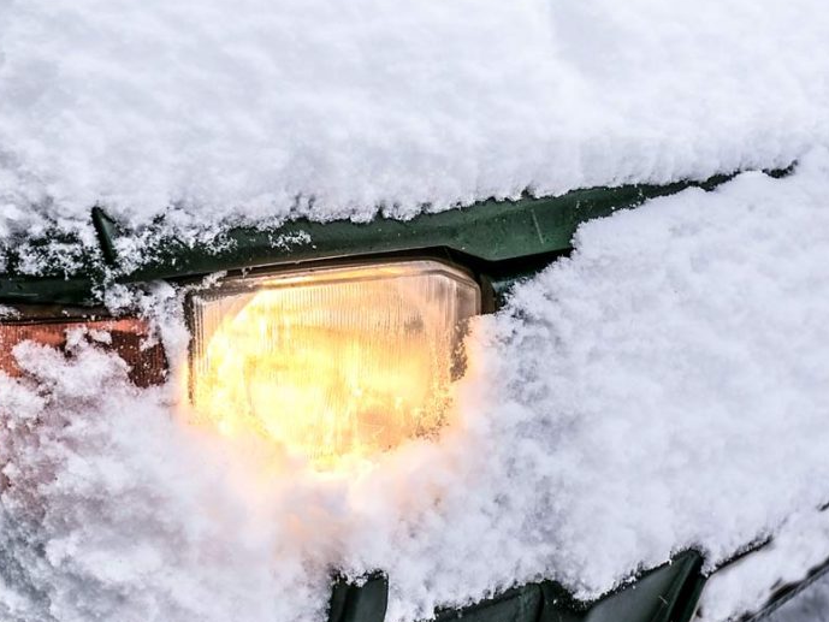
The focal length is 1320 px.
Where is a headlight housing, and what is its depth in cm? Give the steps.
Location: (330, 357)
Edges: (191, 378), (461, 337)
Span in the image = √((461 − 191)² + (378 − 337)²) = 273 px
Real span ≈ 19.0 cm
Distance from the camera = focal length × real span ÷ span in the image = 1320 × 19.0 ÷ 273 = 91.9 cm
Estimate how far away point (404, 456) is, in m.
0.950
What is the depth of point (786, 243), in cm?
111.8
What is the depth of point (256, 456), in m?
0.894
